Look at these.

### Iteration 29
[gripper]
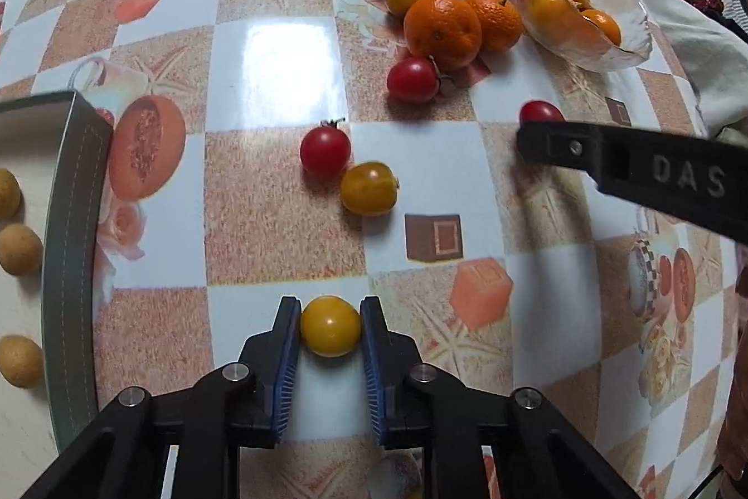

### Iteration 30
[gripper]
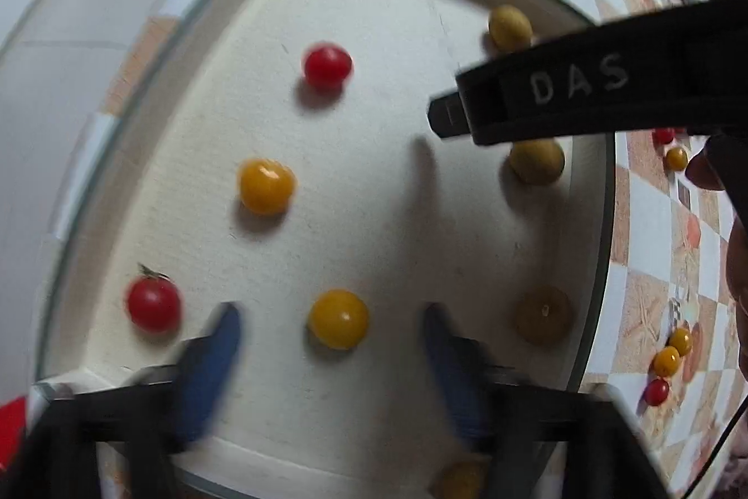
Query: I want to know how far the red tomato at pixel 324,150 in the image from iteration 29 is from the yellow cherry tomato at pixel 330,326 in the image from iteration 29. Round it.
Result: They're about 6 centimeters apart.
